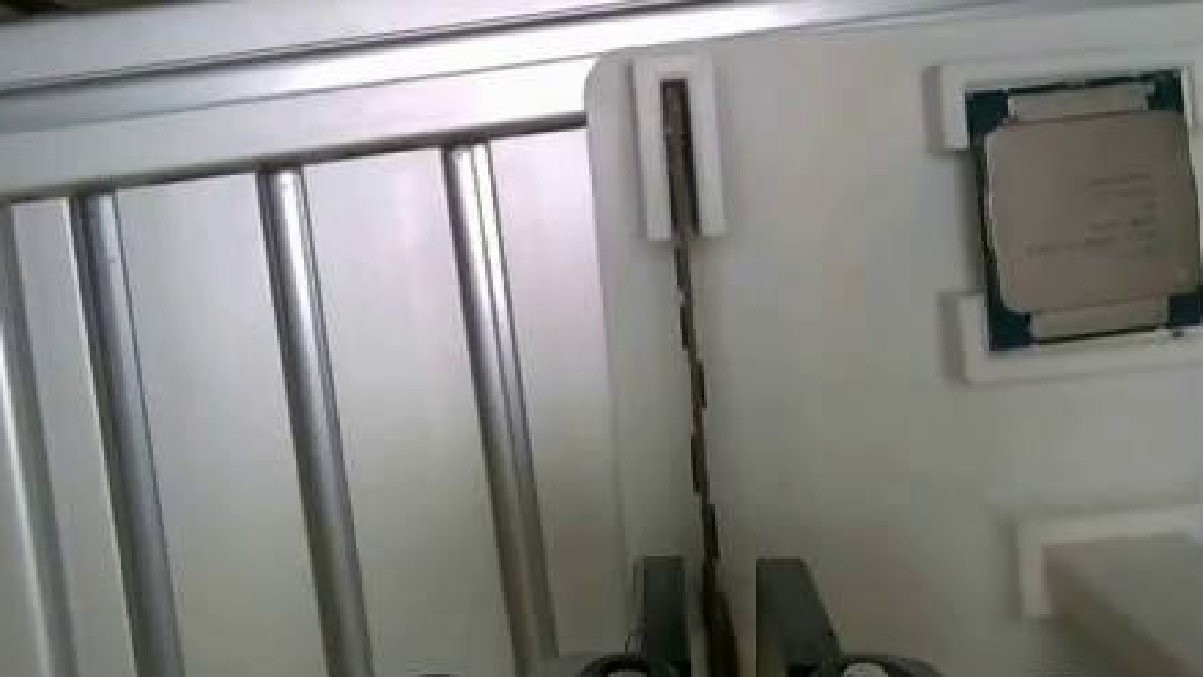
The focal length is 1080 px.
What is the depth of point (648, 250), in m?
0.221
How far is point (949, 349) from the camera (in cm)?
22.4
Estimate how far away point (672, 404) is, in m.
0.223
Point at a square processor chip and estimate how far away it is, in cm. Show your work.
Location: (1081, 163)
Edge pixels: (1074, 83), (1100, 337)
Apparent span = sqrt((1100 - 1074)**2 + (337 - 83)**2) = 255 px
Actual span ~ 5.1 cm
Distance from the camera = focal length * actual span / apparent span = 1080 * 5.1 / 255 = 21.6 cm
